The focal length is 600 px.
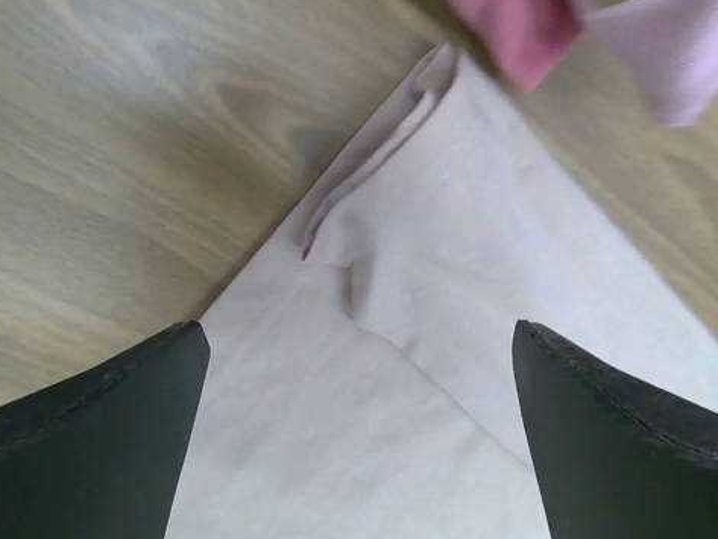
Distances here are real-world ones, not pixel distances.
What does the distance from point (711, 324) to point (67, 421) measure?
0.919 ft

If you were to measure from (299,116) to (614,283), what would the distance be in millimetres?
152

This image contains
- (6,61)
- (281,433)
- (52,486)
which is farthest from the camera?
(281,433)

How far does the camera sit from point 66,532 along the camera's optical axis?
0.088 m

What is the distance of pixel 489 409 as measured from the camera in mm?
256

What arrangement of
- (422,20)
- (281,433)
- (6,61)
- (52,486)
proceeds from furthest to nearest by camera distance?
(281,433)
(422,20)
(6,61)
(52,486)

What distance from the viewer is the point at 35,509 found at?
0.264 feet

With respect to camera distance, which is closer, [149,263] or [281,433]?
[149,263]

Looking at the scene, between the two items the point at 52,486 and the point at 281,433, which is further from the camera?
the point at 281,433

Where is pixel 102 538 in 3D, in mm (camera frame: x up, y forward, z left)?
(-44, 99, 42)

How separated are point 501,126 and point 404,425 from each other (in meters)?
0.127

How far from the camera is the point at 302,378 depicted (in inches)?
9.15

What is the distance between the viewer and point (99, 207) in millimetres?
200

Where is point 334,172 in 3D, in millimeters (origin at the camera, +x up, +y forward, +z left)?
(35, 215, 9)

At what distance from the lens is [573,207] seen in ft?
0.792

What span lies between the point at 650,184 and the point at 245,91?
17.0cm

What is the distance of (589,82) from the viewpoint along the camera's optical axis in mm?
230

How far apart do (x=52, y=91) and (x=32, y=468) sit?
146 millimetres

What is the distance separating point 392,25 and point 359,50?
0.049 feet

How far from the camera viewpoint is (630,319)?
10.32 inches

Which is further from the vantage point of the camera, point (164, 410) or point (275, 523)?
point (275, 523)

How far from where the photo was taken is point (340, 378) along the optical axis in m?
0.236

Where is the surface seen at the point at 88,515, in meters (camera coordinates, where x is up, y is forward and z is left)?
(-0.039, 0.095, 0.043)
